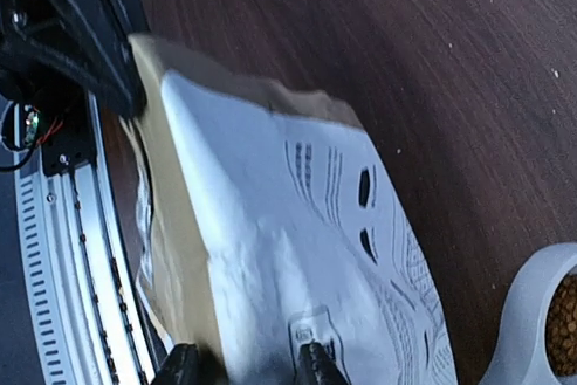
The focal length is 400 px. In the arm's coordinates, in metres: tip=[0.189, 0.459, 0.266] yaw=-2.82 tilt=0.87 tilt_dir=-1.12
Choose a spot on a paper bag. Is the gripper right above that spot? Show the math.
Paper bag: at (281, 247)
Spot straight below the gripper: (248, 360)
Error right in the picture: about 0.010 m
Error up in the picture: about 0.029 m
Picture right, in the arm's axes = (cos(yaw), sin(yaw)) = (cos(-2.82), sin(-2.82)) = (-0.949, -0.316)
Picture up, in the arm's axes = (-sin(yaw), cos(yaw)) = (0.316, -0.949)
Move = error right * picture right + error up * picture up = 0.010 * (-0.949, -0.316) + 0.029 * (0.316, -0.949) = (0.000, -0.031) m
Goal = tip + move = (0.189, 0.459) + (0.000, -0.031) = (0.189, 0.428) m
Distance to move = sqrt(0.000^2 + (-0.031)^2) = 0.031 m
Lined up (within 0.02 m)? 0.031 >= 0.02, so no
